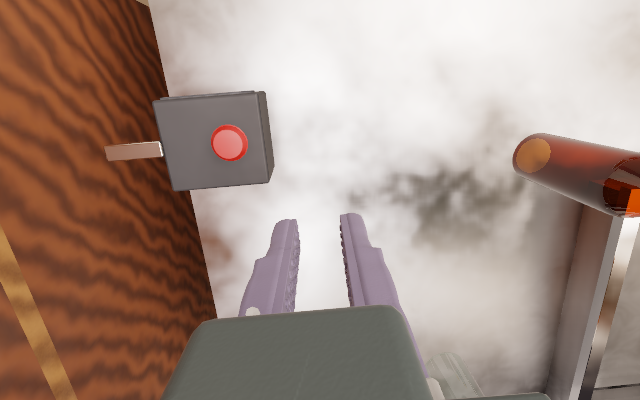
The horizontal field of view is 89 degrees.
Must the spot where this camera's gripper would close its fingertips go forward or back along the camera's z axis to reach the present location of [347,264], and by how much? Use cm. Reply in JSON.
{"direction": "back", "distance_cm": 4.7}

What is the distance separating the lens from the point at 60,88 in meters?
0.358

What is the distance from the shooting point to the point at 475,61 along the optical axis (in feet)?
1.250

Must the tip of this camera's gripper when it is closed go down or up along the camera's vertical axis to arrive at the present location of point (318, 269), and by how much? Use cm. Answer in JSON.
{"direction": "down", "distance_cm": 8.2}

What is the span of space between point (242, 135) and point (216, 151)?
2.9 centimetres

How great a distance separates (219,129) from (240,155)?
0.102 ft

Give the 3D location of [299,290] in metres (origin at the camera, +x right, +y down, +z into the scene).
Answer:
(-0.029, 0.130, 0.472)

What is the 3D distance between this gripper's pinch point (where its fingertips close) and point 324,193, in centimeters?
25.8

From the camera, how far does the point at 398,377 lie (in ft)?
0.120

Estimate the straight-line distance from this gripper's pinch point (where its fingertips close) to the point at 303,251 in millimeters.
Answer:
289

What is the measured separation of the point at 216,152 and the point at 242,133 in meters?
0.031

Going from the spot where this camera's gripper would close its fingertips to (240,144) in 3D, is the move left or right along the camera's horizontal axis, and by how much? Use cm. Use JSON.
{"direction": "left", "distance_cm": 7.6}

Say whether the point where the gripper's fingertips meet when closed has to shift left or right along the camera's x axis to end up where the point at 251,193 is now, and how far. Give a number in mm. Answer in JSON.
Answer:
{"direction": "left", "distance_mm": 87}

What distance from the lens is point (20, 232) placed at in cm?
29.4

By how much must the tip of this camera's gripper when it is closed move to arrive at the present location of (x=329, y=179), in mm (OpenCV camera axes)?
(12, -42, 251)

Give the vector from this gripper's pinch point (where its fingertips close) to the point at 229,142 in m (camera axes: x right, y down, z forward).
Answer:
(-0.086, -0.071, 0.147)

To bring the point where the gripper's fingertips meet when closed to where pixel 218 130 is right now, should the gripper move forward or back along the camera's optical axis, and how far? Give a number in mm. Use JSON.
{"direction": "forward", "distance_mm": 146}

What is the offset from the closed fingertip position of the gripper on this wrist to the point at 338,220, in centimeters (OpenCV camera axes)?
(2.5, 1.1, 27.1)

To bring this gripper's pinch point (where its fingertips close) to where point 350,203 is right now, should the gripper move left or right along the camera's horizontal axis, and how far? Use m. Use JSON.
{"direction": "right", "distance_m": 0.040}

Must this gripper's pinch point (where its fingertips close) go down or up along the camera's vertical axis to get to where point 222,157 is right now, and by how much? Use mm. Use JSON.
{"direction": "up", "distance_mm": 57}
